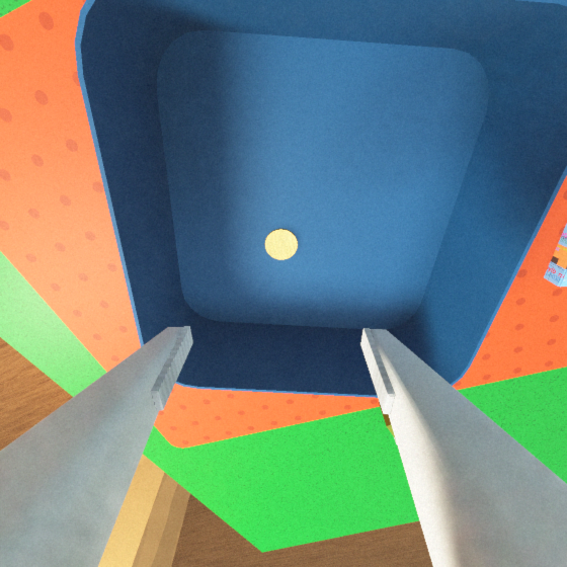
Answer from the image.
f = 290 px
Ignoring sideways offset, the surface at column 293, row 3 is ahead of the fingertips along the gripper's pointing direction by 58 millimeters.
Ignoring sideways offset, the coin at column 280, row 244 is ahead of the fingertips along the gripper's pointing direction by 107 millimeters.
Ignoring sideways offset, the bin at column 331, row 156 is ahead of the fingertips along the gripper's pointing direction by 109 millimeters.
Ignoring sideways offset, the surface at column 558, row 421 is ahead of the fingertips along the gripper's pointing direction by 116 millimeters.
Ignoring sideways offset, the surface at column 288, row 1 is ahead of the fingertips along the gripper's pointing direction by 56 millimeters.
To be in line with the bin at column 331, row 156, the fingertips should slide 31 millimeters right.
